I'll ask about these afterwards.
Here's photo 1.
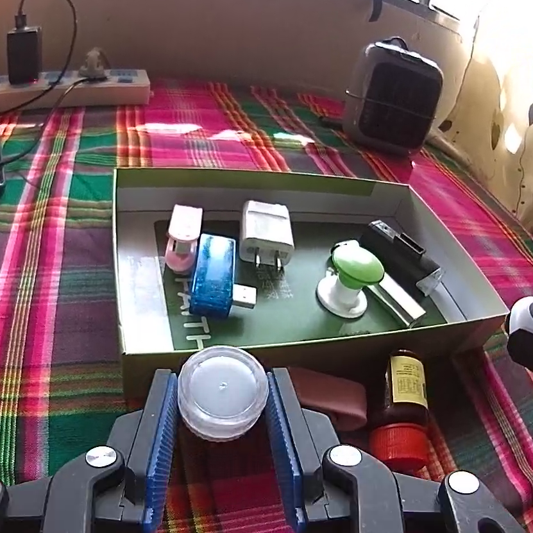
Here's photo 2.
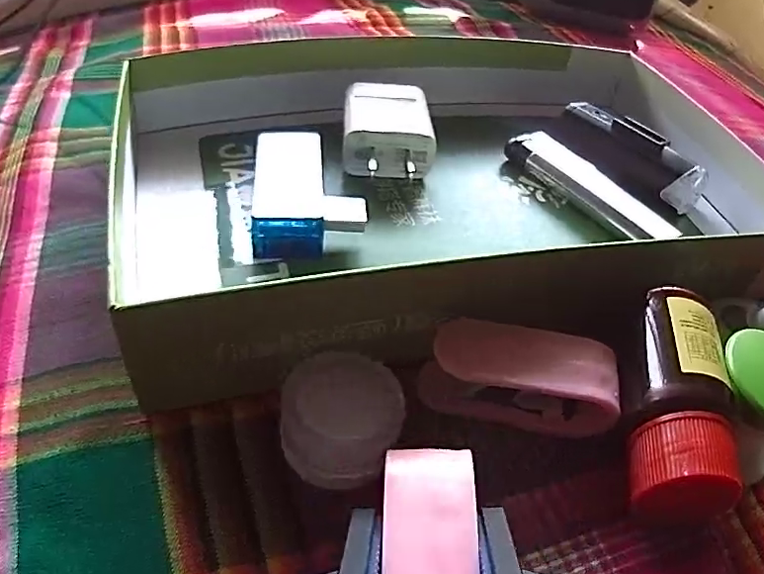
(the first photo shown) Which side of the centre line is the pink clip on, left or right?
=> left
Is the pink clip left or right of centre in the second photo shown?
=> right
